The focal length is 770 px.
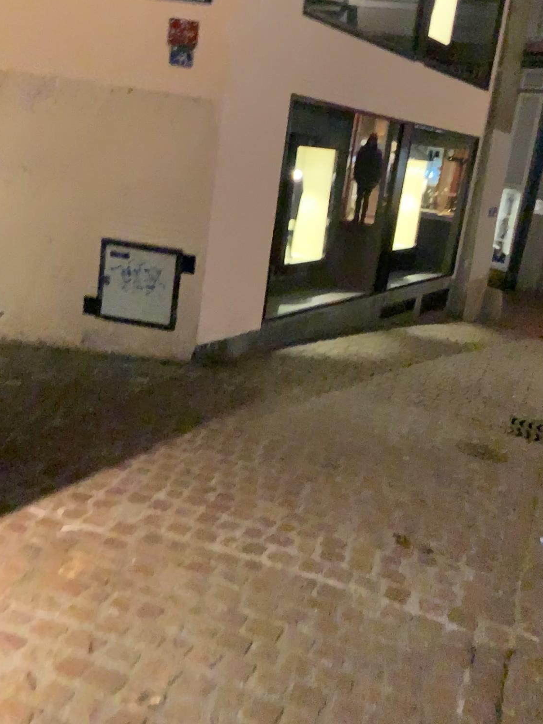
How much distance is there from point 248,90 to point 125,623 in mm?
3588

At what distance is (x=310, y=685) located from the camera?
6.90 ft

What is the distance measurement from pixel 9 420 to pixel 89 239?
1.54 meters

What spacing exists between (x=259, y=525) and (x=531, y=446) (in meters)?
2.22

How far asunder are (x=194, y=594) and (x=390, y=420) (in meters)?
2.42

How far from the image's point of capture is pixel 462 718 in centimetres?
207

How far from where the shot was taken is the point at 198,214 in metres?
4.84

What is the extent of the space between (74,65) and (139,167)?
28.0 inches

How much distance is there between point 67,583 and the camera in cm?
249

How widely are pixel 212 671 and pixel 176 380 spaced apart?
2.84 meters

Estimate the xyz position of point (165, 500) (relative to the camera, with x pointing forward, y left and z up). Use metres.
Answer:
(3.18, 0.43, -0.56)

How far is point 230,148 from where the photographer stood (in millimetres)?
4850

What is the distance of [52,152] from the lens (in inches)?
190

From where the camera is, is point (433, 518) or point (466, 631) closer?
point (466, 631)

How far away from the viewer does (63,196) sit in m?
4.92

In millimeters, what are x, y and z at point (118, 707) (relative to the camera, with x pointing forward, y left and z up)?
(1929, 372, -840)

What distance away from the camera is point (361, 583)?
2.68 m

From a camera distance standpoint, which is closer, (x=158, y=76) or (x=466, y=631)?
(x=466, y=631)

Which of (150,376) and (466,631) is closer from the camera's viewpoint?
(466,631)

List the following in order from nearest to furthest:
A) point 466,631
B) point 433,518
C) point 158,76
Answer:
point 466,631 < point 433,518 < point 158,76

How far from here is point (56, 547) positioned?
2713 mm

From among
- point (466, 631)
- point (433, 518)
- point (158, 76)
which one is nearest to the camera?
point (466, 631)

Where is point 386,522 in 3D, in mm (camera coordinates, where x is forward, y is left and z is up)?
(3228, -481, -668)
